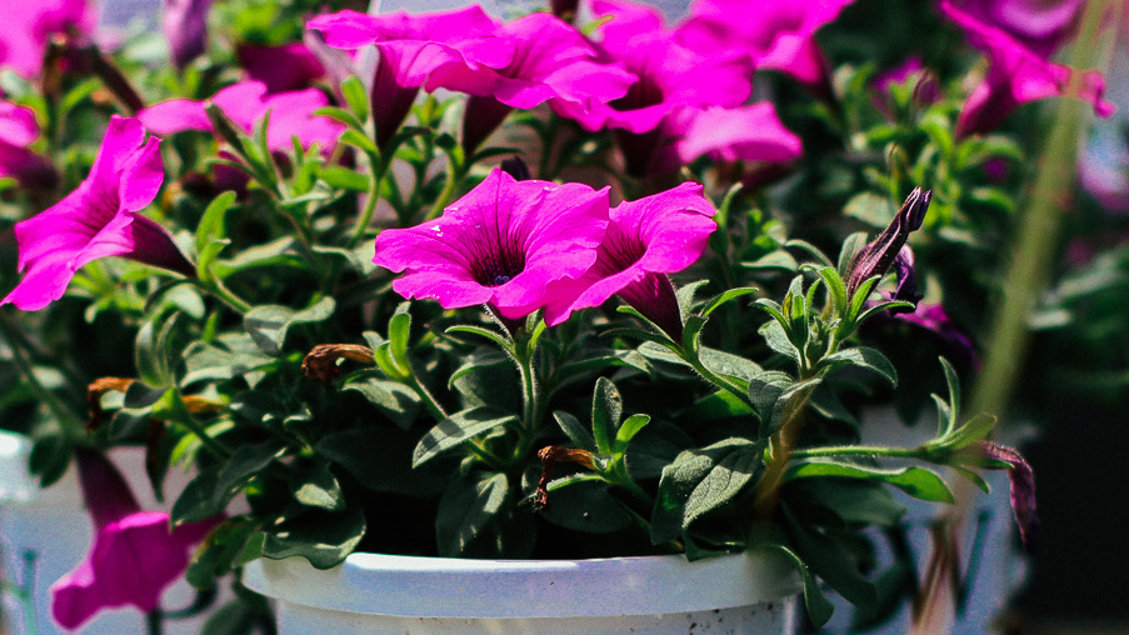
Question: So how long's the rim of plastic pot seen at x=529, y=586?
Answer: About 10.4 centimeters.

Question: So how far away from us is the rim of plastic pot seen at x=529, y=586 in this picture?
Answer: About 65.4 centimeters.

